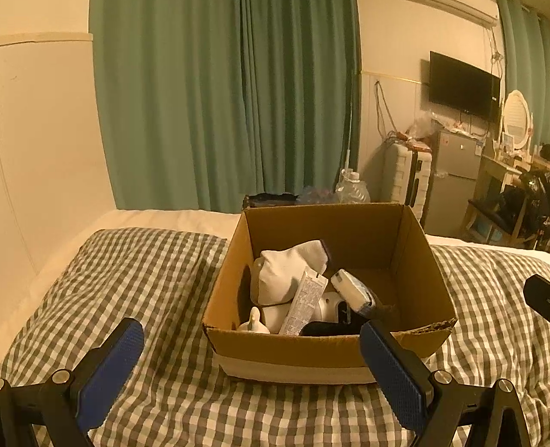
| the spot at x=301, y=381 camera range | 221 mm |
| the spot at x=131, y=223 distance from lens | 638 mm |
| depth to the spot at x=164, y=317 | 300 mm |
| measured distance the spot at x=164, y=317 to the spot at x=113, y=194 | 569 mm |
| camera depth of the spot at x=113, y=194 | 696 mm |
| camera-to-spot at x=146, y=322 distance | 287 mm |
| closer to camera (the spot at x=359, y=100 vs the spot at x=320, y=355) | the spot at x=320, y=355 |
